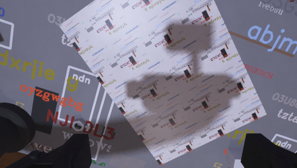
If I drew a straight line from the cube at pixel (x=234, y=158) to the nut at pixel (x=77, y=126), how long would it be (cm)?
About 27.4 cm.
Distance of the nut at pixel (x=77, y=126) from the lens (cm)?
About 31.8 cm.
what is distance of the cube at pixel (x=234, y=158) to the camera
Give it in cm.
About 30.6 cm.
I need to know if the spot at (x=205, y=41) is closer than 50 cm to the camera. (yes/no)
Yes.
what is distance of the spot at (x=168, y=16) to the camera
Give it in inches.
About 10.4 in.
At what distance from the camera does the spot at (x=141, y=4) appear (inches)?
About 10.2 in.
